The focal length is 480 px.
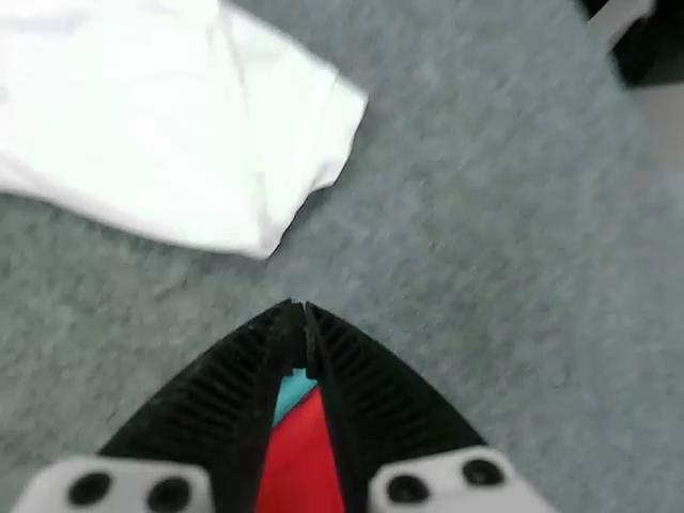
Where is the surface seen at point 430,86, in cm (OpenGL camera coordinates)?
(5.2, 9.2, -27.0)

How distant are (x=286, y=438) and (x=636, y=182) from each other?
28.3 centimetres

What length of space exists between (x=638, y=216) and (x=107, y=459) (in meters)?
0.362

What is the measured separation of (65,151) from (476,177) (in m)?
0.217

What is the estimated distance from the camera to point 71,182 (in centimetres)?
22.0

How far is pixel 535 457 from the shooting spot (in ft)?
1.133

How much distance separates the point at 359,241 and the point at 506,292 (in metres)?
0.109

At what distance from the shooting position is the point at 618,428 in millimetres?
367

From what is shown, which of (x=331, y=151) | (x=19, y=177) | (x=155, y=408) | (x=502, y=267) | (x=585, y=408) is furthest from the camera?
(x=585, y=408)

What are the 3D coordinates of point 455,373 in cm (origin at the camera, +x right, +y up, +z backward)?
(7.7, -7.9, -31.2)

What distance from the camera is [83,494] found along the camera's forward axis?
0.071 m

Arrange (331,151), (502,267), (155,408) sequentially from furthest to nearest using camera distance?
(502,267) > (331,151) > (155,408)

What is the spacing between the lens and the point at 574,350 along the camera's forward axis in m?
0.340

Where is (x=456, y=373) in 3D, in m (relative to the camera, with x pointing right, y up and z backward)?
(0.078, -0.079, -0.312)

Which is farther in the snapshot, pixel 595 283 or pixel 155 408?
pixel 595 283

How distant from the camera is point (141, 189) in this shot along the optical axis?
231mm

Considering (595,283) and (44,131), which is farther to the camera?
(595,283)

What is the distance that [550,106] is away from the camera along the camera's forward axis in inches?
11.73

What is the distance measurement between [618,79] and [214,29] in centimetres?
25.1

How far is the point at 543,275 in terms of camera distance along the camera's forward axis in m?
0.320

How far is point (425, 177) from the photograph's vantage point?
10.98 inches

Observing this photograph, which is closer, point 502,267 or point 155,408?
point 155,408

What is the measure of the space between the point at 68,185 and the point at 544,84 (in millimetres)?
267
